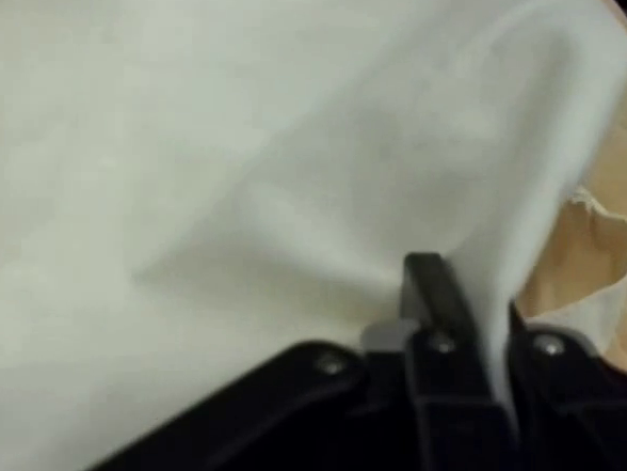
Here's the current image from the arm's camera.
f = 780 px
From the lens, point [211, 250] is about 21 centimetres away.
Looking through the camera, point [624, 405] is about 10 centimetres away.
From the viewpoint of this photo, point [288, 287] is 21 centimetres away.
